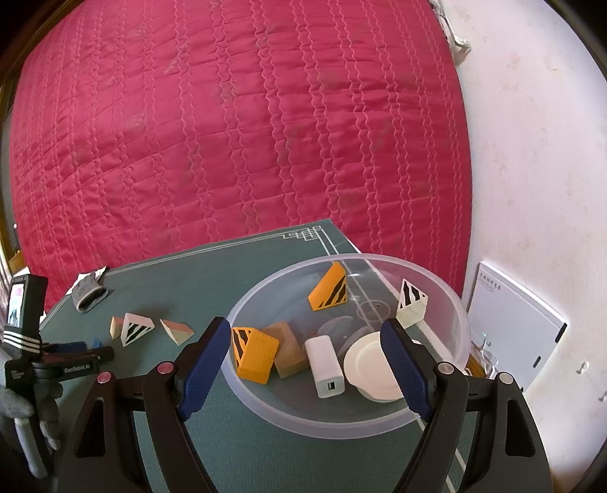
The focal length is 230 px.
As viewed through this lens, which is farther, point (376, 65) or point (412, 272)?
point (376, 65)

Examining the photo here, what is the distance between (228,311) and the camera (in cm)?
28.6

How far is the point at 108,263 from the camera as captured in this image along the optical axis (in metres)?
0.495

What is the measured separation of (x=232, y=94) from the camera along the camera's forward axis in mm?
416

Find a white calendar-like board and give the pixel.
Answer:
[512,322]

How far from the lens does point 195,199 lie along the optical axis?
1.630 feet

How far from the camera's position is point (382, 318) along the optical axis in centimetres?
22.9

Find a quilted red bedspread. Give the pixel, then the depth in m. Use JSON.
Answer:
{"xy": [235, 144], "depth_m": 0.463}

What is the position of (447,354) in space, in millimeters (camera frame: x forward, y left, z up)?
(164, -126, -86)

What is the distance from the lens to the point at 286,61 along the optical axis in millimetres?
402

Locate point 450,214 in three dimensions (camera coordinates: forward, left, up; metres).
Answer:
(0.605, -0.446, 0.130)

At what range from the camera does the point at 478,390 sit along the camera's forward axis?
0.056m

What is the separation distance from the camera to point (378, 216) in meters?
0.573

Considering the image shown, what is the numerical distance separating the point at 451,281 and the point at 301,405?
0.761 metres

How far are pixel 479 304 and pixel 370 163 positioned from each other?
0.637 meters

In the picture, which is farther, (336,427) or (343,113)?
(343,113)

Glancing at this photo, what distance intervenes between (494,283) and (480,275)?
7.7 cm

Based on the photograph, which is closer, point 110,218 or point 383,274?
point 383,274

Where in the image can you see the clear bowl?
[452, 300]

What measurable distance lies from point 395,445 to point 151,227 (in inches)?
24.51
